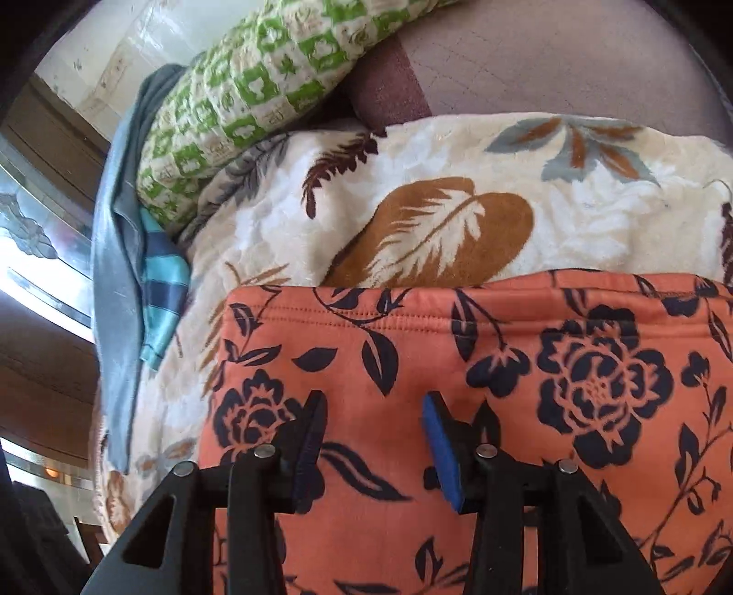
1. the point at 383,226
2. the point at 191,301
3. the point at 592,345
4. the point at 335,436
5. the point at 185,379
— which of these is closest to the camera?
the point at 592,345

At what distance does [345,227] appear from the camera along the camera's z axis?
8.10 inches

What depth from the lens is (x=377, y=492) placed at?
0.109m

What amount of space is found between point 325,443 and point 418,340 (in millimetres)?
66

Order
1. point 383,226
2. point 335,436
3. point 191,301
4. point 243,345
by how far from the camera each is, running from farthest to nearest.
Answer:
point 191,301 > point 383,226 > point 243,345 > point 335,436

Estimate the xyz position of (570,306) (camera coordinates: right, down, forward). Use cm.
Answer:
(8.8, -0.7, 10.2)

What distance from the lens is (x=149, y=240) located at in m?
0.273

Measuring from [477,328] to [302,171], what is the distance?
0.710 feet

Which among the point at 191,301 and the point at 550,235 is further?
the point at 191,301

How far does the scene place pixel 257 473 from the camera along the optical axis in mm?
65

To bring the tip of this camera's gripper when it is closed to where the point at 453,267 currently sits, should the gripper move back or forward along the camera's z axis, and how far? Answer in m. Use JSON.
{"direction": "forward", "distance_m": 0.037}

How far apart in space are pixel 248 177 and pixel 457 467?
1.116 ft

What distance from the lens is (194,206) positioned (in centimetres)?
30.4

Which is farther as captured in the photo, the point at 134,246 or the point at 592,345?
the point at 134,246

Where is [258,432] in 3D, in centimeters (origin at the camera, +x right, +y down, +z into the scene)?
(-5.9, 5.7, 13.1)

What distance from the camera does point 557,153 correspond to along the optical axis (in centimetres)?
16.0

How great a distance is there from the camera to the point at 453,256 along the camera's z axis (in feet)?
0.555

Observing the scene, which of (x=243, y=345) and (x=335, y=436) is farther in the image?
(x=243, y=345)

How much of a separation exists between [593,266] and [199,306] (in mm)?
329

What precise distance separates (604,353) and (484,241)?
101 mm

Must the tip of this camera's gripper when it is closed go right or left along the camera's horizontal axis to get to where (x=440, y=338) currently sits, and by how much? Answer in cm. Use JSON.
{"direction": "right", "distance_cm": 3.1}

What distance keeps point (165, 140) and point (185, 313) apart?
0.730 ft

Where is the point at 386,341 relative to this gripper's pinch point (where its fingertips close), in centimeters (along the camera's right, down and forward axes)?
(0.6, -2.7, 0.6)

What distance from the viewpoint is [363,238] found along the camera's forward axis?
20.2 centimetres

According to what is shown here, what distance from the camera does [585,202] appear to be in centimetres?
14.0

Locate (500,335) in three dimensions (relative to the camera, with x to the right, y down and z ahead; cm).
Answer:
(5.8, 0.6, 11.7)

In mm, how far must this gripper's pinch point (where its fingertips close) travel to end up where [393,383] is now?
12
